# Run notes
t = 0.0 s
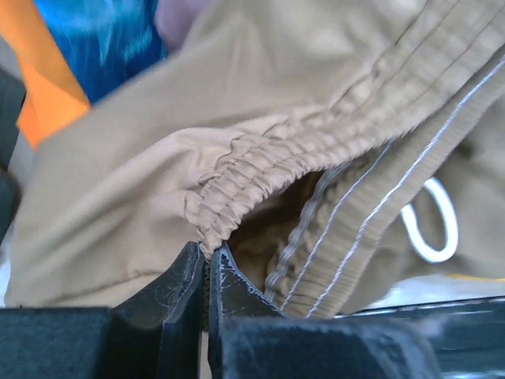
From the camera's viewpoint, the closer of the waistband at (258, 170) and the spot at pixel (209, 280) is the spot at pixel (209, 280).
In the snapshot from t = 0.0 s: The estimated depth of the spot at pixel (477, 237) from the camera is 231 mm.
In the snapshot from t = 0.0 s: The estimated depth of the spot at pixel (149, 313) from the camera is 72 mm.
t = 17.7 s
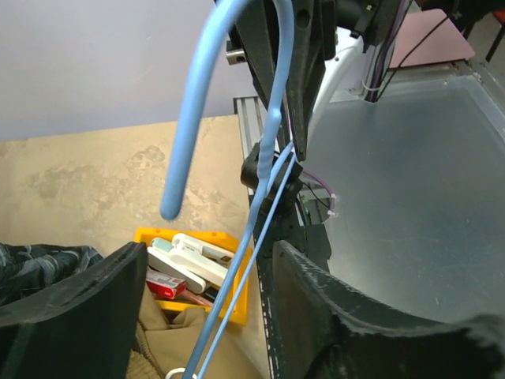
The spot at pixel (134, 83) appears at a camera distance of 713 mm.
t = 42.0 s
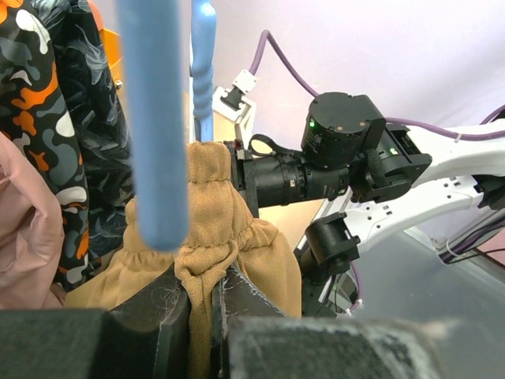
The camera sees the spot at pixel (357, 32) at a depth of 681 mm.
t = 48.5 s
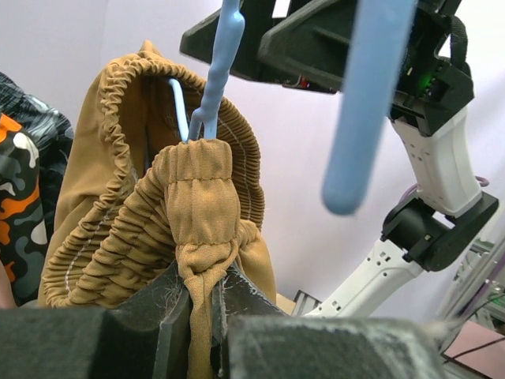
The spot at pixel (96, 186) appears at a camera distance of 144 mm.
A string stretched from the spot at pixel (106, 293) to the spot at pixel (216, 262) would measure 59 mm.
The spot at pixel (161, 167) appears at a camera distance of 107 mm.
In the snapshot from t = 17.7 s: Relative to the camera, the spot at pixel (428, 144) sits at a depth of 695 mm.
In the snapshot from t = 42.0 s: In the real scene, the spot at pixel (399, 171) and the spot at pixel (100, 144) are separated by 371 mm, point to point.
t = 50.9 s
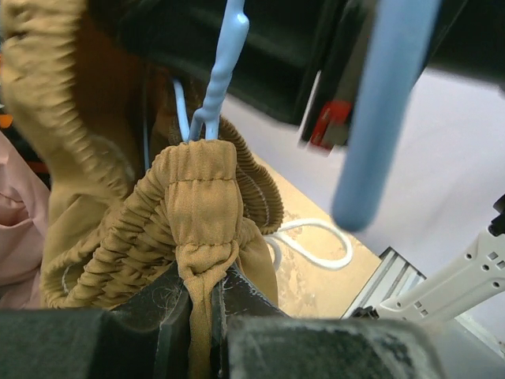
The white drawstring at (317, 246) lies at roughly 732 mm from the camera.
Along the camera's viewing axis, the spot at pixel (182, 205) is 101 mm out.
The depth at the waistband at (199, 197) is 102 mm.
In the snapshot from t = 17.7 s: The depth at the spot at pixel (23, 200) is 649 mm.
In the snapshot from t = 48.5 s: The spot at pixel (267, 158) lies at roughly 820 mm from the camera.
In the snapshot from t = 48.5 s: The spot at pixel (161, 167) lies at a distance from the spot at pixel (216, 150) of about 19 mm.
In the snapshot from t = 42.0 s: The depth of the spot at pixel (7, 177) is 256 mm.
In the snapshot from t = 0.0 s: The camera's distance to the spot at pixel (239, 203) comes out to 143 mm.
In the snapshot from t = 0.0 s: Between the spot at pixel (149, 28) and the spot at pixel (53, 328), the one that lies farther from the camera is the spot at pixel (149, 28).
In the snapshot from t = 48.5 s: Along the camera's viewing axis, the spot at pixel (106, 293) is 128 mm out.
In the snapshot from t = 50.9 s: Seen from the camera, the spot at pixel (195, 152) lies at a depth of 104 mm.
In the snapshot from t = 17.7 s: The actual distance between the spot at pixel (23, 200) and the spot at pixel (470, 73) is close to 1016 mm.
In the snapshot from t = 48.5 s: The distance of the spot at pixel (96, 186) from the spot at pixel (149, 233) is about 42 mm.
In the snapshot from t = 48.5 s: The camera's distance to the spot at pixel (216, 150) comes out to 103 mm.
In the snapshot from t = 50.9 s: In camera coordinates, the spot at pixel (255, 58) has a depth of 113 mm.
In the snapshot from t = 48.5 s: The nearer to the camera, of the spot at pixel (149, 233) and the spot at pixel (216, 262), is the spot at pixel (216, 262).
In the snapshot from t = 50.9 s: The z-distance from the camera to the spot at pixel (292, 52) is 106 mm.
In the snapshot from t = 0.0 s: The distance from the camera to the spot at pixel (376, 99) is 163 mm.
